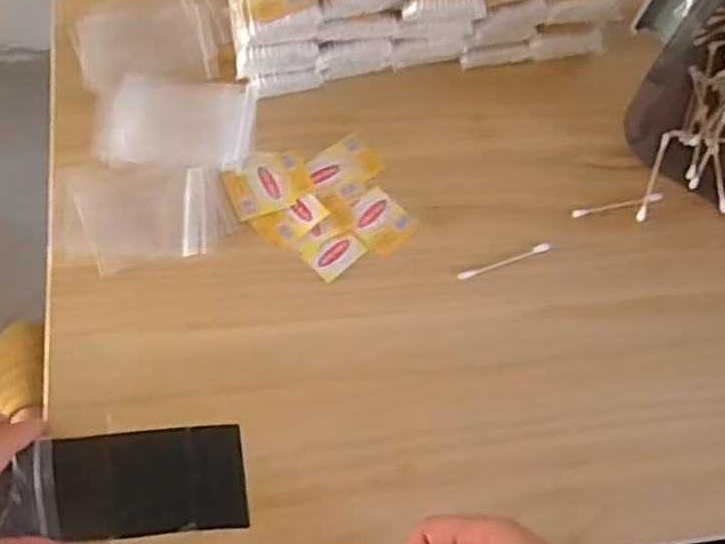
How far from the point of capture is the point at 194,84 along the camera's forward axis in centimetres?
58.5

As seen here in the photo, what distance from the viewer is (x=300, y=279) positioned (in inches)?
21.48

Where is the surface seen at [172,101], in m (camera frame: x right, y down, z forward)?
(-0.141, -0.126, 0.579)

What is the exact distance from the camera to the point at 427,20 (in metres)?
0.558

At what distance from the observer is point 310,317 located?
0.537 m

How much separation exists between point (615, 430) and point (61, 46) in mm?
483

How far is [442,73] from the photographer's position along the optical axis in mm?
625

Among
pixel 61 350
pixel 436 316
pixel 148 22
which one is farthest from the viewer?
pixel 148 22

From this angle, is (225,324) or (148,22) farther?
(148,22)

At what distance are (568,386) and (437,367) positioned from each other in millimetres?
88

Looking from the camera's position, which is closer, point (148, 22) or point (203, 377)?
point (203, 377)

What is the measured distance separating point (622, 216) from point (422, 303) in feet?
0.556

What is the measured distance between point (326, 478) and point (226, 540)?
71mm

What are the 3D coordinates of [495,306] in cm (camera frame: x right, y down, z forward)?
(9.2, 2.4, 55.3)

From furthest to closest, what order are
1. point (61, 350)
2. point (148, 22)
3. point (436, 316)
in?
point (148, 22)
point (436, 316)
point (61, 350)

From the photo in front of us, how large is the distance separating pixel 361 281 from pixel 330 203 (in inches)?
2.37

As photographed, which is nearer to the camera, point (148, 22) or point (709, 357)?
point (709, 357)

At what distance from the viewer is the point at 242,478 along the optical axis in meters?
0.492

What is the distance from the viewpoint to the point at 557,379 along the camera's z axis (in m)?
0.537

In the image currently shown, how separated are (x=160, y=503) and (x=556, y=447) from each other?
25.2 centimetres

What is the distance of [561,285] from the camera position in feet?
1.848

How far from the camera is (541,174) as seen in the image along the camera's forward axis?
605 millimetres

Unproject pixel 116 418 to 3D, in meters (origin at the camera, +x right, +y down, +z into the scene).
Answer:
(-0.154, 0.091, 0.491)
